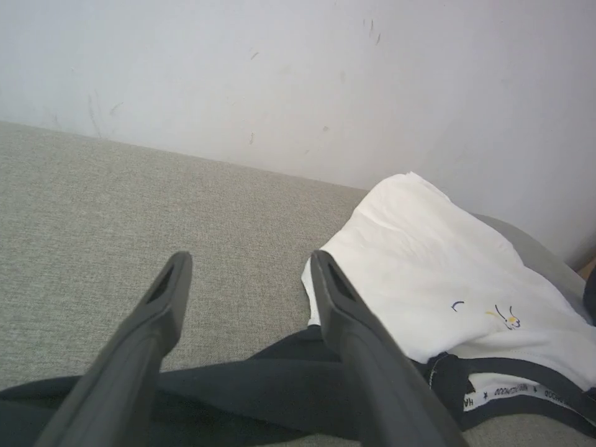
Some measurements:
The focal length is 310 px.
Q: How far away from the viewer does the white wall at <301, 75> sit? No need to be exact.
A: 49 cm
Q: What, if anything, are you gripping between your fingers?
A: Nothing, the gripper is open
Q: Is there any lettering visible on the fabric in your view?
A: Yes, there is lettering on a pale strip on the dark fabric.
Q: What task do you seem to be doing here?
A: Handling or sorting clothes
